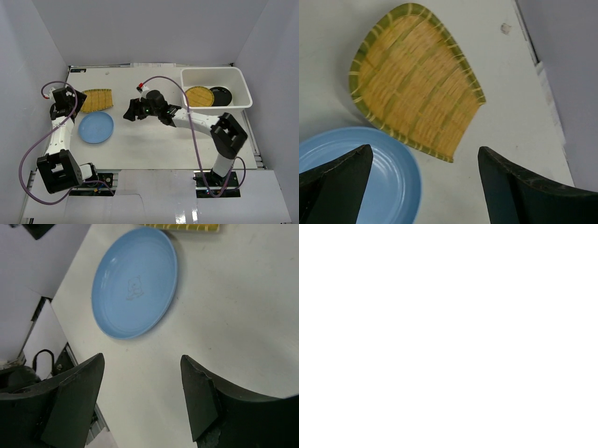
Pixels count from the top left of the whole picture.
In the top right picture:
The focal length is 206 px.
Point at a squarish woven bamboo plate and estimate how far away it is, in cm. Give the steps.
Pixel: (417, 78)
Edge pixels: (389, 135), (446, 29)
Size in pixels = √((446 − 389)² + (135 − 29)²) = 120 px
Real size ≈ 16.6 cm
Distance from the camera = focal length × real size ÷ size in pixels = 206 × 16.6 ÷ 120 = 28.5 cm
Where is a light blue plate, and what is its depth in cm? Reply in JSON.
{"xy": [378, 194], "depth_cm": 28.8}
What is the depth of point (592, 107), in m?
0.539
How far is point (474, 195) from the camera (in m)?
0.418
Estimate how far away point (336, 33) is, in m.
0.236
